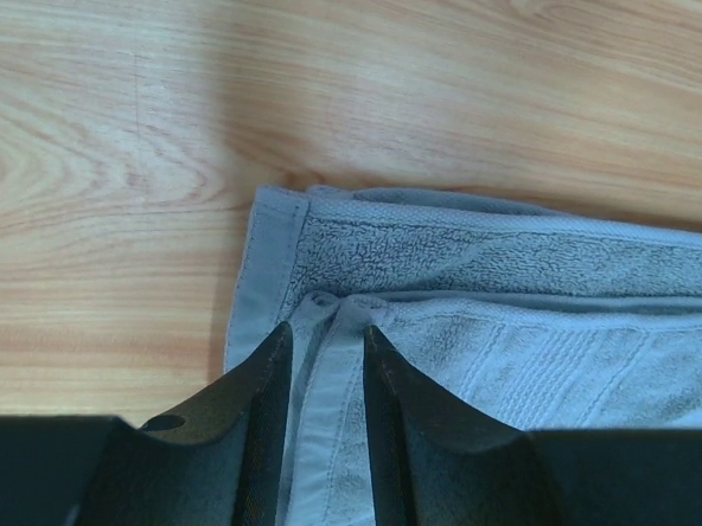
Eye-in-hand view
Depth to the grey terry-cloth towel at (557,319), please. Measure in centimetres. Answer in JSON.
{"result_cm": 16.8}
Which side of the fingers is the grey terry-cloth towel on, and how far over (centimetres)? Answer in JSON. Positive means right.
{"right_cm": 8.4}
